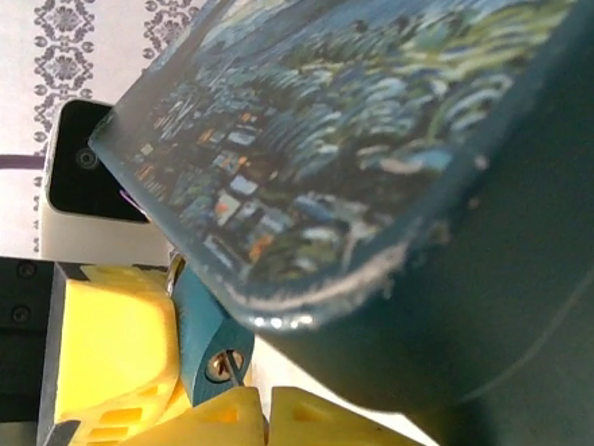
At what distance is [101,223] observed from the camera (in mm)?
193

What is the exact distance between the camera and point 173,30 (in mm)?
686

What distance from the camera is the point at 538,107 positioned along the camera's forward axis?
40 millimetres

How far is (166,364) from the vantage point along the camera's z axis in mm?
116

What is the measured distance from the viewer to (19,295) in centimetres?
17.0

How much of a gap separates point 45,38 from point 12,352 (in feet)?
1.932

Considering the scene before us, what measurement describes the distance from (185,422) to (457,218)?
0.182 ft

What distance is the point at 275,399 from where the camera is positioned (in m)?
0.085

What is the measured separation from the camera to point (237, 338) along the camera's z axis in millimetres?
109

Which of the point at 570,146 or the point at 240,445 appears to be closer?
the point at 570,146

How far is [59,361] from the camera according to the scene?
125 mm

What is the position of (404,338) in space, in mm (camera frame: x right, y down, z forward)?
(9, 9, 43)

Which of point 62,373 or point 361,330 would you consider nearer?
point 361,330

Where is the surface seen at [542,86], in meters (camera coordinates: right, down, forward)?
(0.018, -0.010, 0.040)

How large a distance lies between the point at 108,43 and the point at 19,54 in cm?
10.9

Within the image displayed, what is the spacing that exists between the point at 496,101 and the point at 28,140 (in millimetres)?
729

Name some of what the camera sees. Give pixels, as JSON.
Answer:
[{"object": "Starry Night box", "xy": [412, 73]}]

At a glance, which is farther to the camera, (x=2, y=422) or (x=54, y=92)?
(x=54, y=92)
